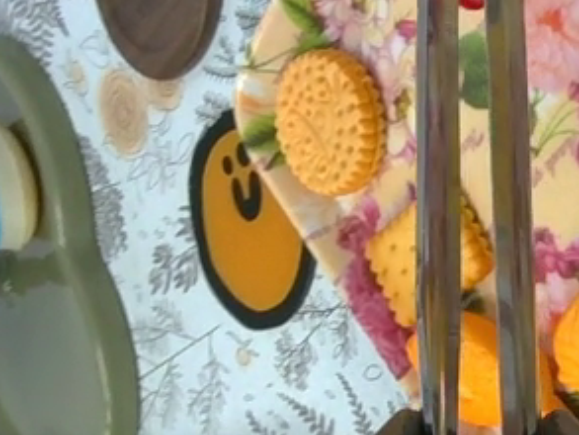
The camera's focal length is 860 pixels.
Measure the straight-line distance from the spot at (406, 107) to the spot at (285, 236). In inches, please.
Answer: 3.4 inches or so.
Distance of the spot at (406, 107) from the lens in inches?
Answer: Somewhere near 10.8 inches.
What distance is the spot at (182, 24) from the camera at in inches?
Answer: I'd say 14.2 inches.
